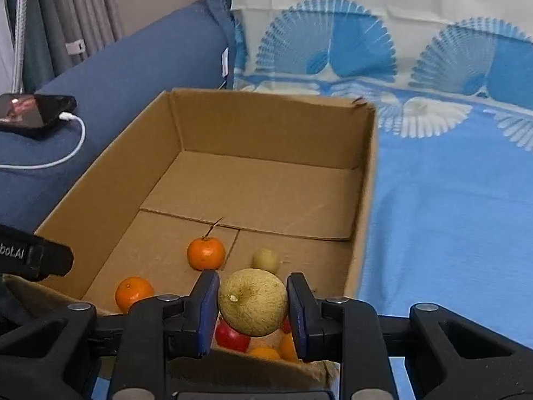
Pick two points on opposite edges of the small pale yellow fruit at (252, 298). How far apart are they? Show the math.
Actual span ≈ 2.3 cm
Edges: (252, 268), (252, 336)
Apparent span = 336 − 268 = 68 px
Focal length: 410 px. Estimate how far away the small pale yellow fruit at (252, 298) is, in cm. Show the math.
Depth = focal length × actual span / apparent span = 410 × 2.3 / 68 = 13.9 cm
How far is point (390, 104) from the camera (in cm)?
68.5
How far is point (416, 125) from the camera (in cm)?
63.1
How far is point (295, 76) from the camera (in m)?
0.77
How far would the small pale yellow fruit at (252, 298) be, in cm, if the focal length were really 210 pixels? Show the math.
Depth = focal length × actual span / apparent span = 210 × 2.3 / 68 = 7.1 cm
